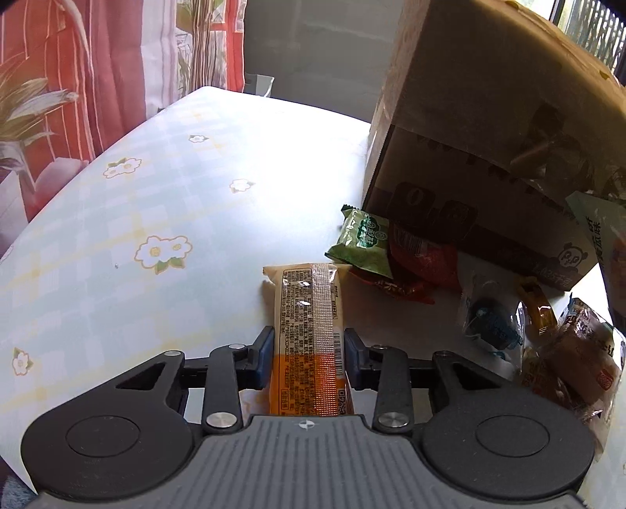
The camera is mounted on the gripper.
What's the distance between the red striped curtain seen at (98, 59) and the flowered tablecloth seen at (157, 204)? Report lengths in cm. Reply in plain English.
Best guess: 24.1 cm.
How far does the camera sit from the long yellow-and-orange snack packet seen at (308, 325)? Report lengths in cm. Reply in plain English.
That's 13.7 cm.
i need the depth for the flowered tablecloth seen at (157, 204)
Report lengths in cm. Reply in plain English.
Roughly 23.7 cm from the viewpoint.
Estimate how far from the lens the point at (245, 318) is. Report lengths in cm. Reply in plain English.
Depth: 18.6 cm.
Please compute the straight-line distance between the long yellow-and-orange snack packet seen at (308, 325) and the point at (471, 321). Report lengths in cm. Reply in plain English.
Somewhere around 13.0 cm.
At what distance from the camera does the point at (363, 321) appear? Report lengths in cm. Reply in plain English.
Maybe 19.9 cm.
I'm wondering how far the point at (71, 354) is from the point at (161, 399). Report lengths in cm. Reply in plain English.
Close to 14.4 cm.
